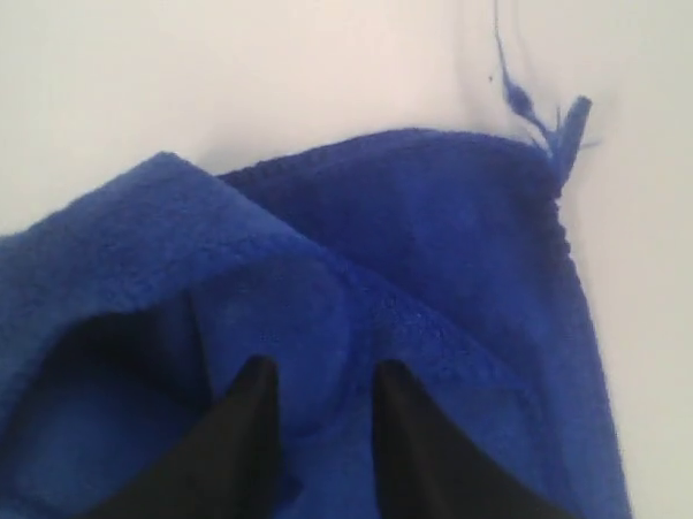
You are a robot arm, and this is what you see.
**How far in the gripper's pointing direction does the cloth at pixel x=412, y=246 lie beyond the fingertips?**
Something like 0.043m.

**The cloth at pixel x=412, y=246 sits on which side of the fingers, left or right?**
right

